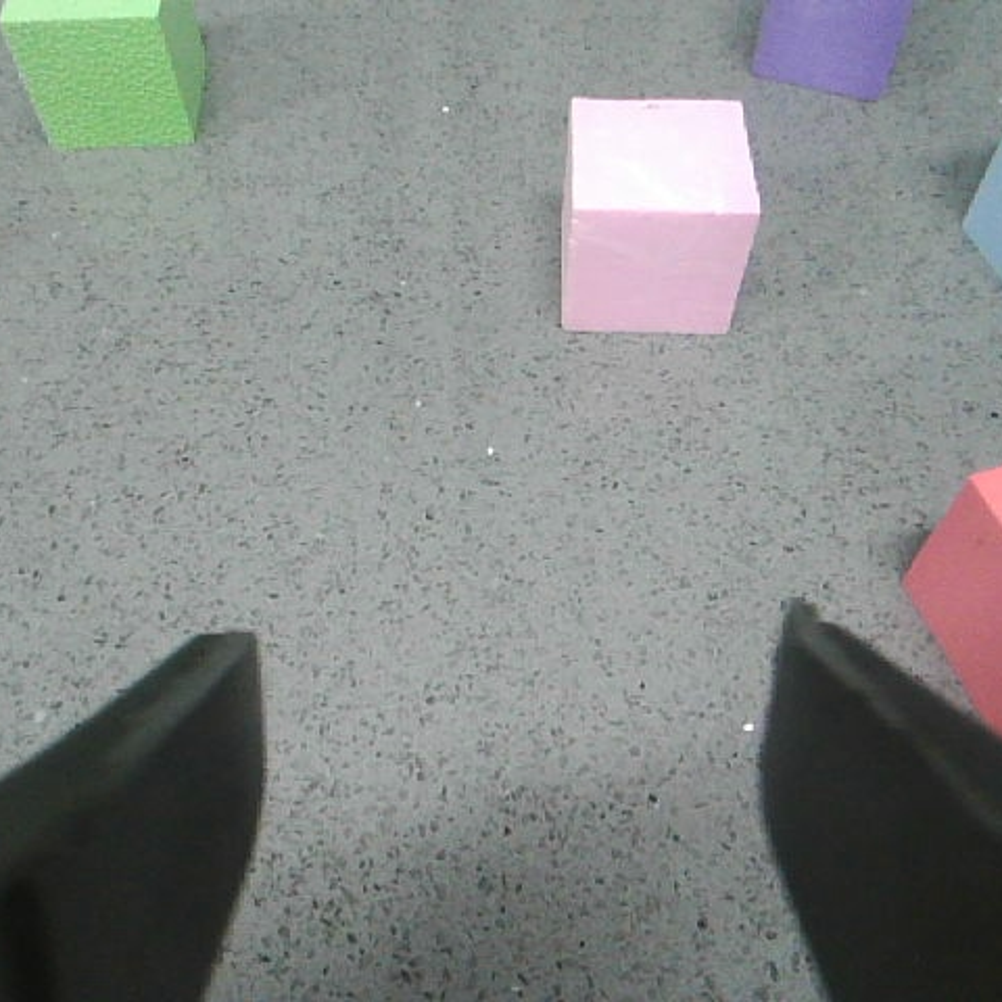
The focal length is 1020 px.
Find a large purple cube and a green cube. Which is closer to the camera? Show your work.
Large purple cube: pixel (833, 46), depth ≈ 45.4 cm
Green cube: pixel (109, 67), depth ≈ 41.2 cm
Comparison: 41.2 < 45.4
Answer: green cube
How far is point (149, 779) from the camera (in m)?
0.085
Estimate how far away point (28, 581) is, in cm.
32.0
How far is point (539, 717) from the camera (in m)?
0.296
